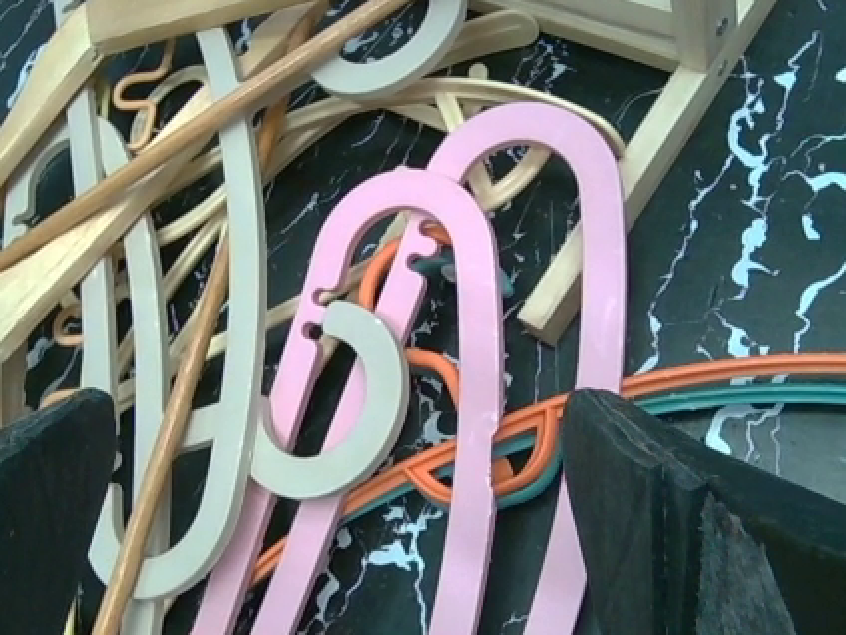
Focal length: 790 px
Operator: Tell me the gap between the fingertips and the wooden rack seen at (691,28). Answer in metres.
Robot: 0.23 m.
